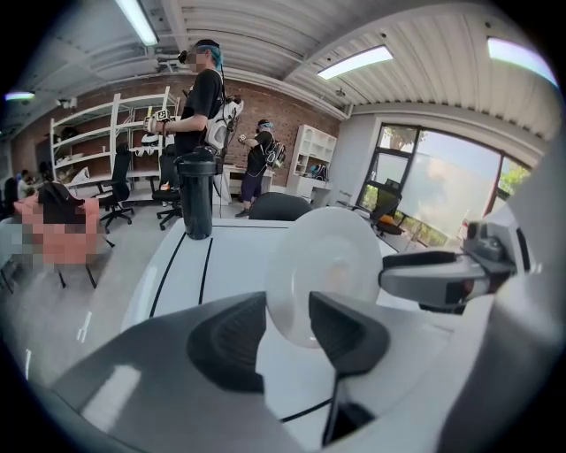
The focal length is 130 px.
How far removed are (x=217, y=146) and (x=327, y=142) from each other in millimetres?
3047

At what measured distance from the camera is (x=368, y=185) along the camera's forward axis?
2.987m

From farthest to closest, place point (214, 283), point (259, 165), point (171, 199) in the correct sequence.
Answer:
point (259, 165)
point (171, 199)
point (214, 283)

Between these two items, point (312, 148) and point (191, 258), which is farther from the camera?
point (312, 148)

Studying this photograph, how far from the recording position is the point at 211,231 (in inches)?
12.89

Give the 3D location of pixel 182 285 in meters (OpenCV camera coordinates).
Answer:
(-0.182, 0.103, 0.185)

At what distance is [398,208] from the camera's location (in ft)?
7.534

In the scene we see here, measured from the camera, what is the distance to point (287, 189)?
127.87 inches

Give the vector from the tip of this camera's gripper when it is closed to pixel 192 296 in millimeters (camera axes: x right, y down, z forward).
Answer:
(-162, 62, 65)

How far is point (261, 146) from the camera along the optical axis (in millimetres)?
1743

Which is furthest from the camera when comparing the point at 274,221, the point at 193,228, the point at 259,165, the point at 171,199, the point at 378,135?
the point at 378,135

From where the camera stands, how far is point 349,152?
2900 millimetres

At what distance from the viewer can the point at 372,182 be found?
9.122ft

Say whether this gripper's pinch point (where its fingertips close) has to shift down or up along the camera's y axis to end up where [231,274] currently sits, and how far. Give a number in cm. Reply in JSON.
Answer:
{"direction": "down", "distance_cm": 4.1}

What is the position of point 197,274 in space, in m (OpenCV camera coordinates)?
(-0.168, 0.091, 0.213)

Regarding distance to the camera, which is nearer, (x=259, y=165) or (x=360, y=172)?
(x=259, y=165)

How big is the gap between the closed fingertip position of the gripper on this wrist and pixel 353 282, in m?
0.086

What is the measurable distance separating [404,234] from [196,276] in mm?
3004

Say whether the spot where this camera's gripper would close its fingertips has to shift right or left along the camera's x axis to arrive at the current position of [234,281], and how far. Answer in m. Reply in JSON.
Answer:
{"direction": "left", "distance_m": 0.105}

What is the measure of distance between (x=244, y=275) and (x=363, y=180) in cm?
346.0

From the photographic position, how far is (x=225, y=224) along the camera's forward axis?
1.276 ft

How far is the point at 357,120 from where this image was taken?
259.2 cm

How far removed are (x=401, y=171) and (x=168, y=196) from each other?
4.026m

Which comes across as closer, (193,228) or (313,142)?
(193,228)

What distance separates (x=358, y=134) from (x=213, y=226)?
12.194 ft

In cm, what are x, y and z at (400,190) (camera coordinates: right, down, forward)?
(216.6, -68.3, 207.5)

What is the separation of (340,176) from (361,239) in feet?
11.533
